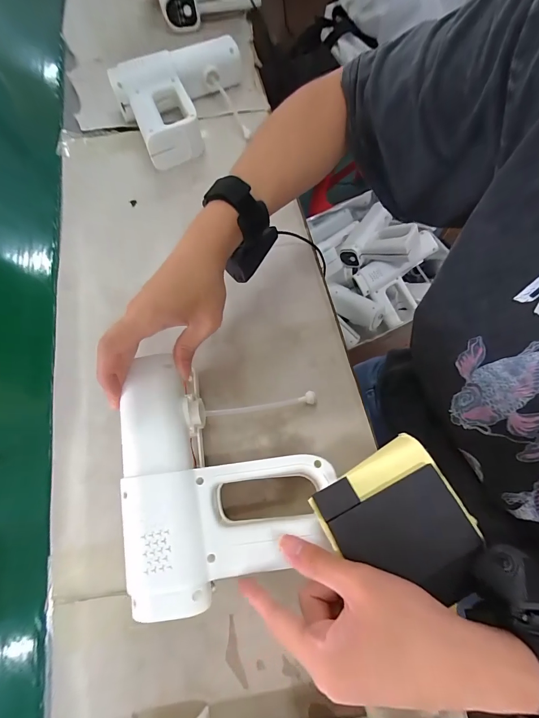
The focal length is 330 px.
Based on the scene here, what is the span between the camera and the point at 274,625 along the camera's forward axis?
0.705 ft

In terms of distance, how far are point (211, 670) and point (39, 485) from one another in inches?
10.74

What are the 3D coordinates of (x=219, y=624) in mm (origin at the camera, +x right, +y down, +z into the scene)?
(-45, 238, 293)

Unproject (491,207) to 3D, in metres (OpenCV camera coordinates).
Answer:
(0.171, -0.117, 0.253)

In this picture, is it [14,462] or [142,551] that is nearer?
[142,551]

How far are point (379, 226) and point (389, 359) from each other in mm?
476

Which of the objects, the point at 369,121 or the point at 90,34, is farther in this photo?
the point at 90,34

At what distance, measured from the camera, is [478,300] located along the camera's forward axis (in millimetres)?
311

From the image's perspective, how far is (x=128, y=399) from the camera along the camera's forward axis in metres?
0.289

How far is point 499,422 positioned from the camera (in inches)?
13.82

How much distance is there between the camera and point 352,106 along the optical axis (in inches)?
12.22

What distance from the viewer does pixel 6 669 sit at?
0.326 metres

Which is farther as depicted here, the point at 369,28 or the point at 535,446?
the point at 369,28

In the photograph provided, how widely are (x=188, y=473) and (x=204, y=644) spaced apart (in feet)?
0.521

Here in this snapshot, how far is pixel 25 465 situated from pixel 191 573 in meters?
0.270

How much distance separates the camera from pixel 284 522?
0.880 feet

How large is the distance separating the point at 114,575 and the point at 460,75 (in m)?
0.505

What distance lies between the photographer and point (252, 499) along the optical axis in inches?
13.15

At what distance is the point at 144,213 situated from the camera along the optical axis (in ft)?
1.576

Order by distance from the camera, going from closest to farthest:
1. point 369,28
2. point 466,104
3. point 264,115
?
point 466,104, point 264,115, point 369,28

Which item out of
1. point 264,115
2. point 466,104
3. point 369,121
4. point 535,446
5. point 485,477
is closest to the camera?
point 466,104

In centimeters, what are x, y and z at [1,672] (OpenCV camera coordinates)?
(-26.5, 31.1, 32.4)

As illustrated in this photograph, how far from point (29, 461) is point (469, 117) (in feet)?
1.804
